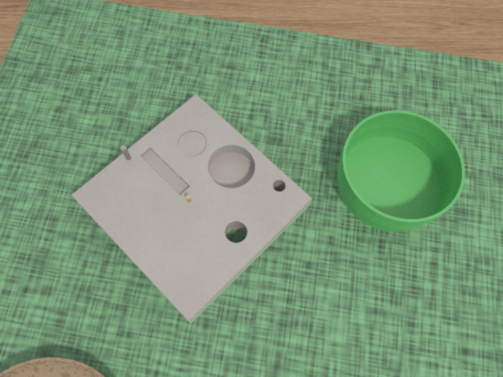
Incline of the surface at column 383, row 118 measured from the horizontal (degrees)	88
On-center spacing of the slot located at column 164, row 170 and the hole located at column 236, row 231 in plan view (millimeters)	92
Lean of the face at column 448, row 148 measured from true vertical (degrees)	1
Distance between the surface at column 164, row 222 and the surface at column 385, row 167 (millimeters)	230
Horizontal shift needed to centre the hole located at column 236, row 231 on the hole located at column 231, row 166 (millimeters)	66
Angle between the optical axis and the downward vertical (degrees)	21
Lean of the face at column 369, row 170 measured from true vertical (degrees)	90
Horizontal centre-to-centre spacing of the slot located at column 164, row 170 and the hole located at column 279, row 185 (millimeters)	111
